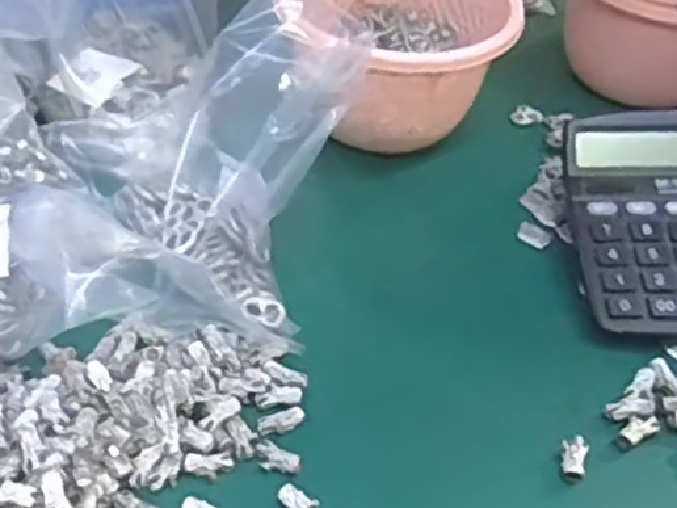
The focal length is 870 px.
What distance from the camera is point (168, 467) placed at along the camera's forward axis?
14.94 inches

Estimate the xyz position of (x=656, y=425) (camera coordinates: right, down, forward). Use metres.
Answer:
(0.153, 0.086, 0.437)

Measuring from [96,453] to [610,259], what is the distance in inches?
11.78

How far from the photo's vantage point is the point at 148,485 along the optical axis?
1.222 feet

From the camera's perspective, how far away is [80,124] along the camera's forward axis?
0.52 meters

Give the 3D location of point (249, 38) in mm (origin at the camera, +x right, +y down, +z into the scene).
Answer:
(-51, -116, 489)

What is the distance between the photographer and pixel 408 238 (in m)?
0.54

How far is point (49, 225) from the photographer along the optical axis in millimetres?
449

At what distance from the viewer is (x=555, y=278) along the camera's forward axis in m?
0.52

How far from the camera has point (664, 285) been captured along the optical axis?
1.604ft

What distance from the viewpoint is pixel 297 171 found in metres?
0.45

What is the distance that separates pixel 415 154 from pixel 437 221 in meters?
0.06

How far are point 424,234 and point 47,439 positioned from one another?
27.2cm

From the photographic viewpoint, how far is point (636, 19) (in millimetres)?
606

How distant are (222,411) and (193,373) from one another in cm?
2.5

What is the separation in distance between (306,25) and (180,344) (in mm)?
186

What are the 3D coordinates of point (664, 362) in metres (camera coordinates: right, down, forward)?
(0.165, 0.058, 0.463)
